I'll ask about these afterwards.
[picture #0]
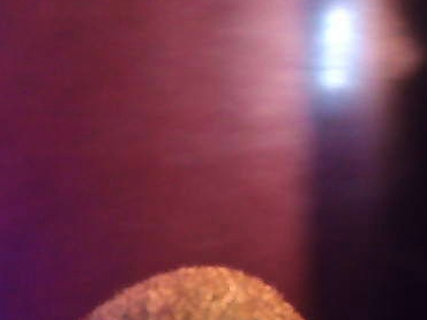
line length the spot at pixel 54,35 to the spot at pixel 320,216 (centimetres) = 8.4
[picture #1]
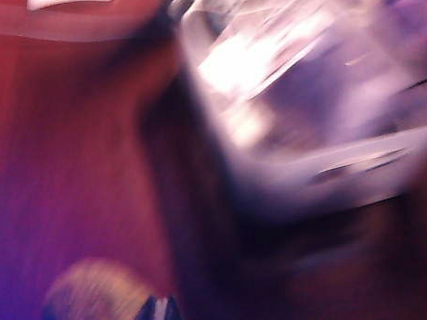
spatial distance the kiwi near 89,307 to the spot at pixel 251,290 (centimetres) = 11.3
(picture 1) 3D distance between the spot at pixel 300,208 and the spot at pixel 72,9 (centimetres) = 38.9
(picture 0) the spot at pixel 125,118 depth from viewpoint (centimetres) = 13.9
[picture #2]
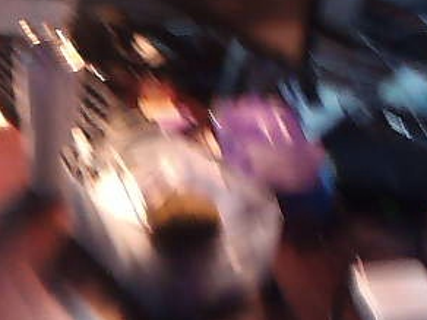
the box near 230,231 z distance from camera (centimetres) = 64.9
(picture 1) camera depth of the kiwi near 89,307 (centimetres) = 22.9
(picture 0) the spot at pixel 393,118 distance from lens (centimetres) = 15.3
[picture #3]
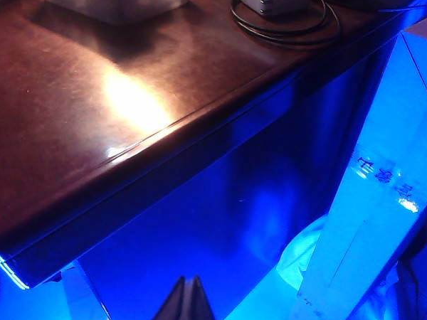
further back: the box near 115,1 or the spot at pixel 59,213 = box near 115,1
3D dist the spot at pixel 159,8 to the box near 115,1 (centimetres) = 6.9
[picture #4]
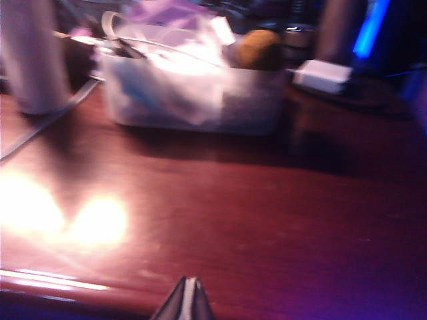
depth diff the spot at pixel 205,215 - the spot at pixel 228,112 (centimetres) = -10.0
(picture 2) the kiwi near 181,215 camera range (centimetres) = 60.7
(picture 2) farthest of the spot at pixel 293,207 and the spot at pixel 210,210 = spot at pixel 293,207
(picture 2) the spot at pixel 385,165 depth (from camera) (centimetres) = 89.8
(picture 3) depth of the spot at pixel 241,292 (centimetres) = 87.2
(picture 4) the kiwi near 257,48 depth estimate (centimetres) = 33.6
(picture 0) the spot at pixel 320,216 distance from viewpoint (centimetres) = 14.1
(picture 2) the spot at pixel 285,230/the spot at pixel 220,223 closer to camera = spot at pixel 220,223
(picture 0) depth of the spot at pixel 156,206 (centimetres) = 13.4
